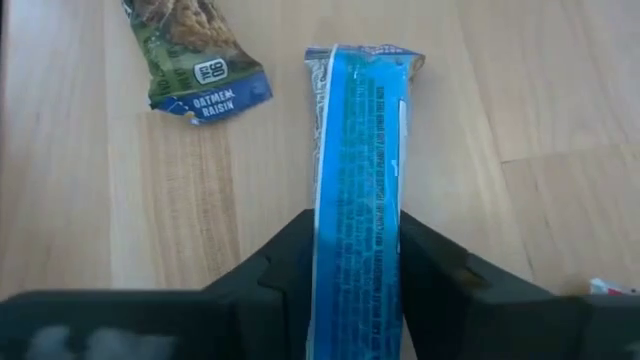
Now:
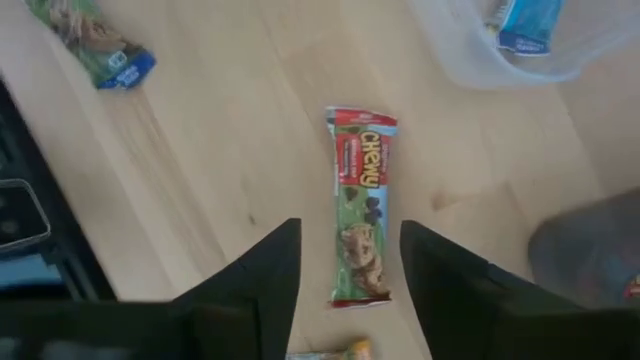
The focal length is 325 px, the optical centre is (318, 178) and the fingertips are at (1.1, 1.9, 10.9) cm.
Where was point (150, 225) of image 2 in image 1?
out of view
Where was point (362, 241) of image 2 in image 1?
out of view
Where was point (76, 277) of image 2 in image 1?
out of view
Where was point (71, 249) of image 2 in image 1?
out of view
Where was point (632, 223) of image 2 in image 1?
out of view
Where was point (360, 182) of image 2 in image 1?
out of view
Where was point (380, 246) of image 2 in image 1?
out of view
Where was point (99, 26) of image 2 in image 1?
[206, 10]
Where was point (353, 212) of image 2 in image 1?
out of view
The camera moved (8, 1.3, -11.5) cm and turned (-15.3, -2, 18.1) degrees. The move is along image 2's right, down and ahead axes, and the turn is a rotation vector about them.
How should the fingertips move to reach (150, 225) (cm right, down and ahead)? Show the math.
In image 1: out of view, so can't triangulate
Depth by eye ≈ 23.4 cm
Right of the camera = (x − centre x) × depth ÷ focal length = (150 − 318) × 23.4 ÷ 325 = -12.1 cm
Down from the camera = (y − centre y) × depth ÷ focal length = (225 − 178) × 23.4 ÷ 325 = 3.4 cm
Offset = (right, down, depth) − fingertips = (-12.1, 3.4, 23.4) − (1.1, 1.9, 10.9) = (-13.2, 1.5, 12.5) cm
Between the fingers? no
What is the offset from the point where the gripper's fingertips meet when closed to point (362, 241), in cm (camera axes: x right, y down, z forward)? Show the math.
In image 1: out of view, so can't triangulate
Depth by eye ≈ 19.6 cm
Right of the camera = (x − centre x) × depth ÷ focal length = (362 − 318) × 19.6 ÷ 325 = 2.7 cm
Down from the camera = (y − centre y) × depth ÷ focal length = (241 − 178) × 19.6 ÷ 325 = 3.8 cm
Offset = (right, down, depth) − fingertips = (2.7, 3.8, 19.6) − (1.1, 1.9, 10.9) = (1.6, 1.9, 8.7) cm
Between the fingers? no
